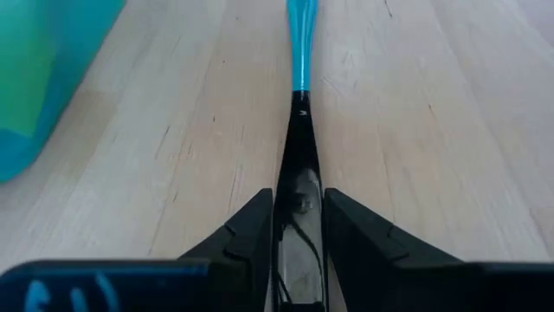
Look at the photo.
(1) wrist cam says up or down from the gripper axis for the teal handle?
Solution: Up.
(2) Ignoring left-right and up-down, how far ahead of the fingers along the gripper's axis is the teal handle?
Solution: 5.7 centimetres.
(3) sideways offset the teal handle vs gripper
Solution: Right: 0.4 centimetres.
